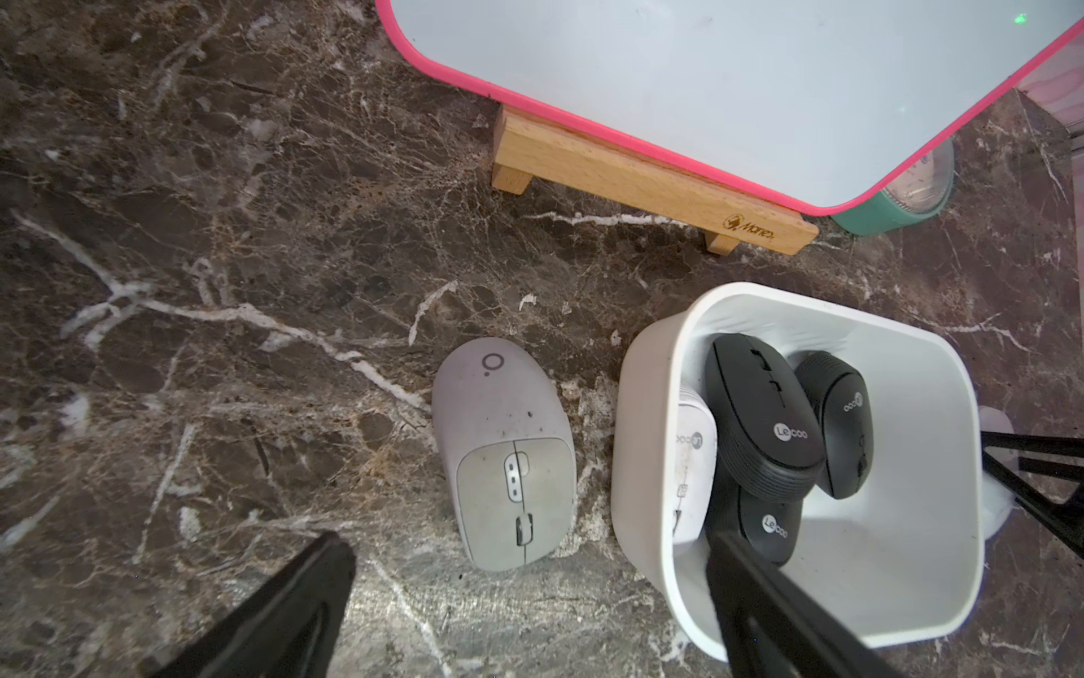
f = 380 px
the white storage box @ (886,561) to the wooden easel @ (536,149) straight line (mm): 348
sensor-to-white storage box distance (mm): 266
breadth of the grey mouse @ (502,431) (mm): 60
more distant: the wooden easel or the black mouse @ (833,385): black mouse
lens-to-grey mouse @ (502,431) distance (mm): 171
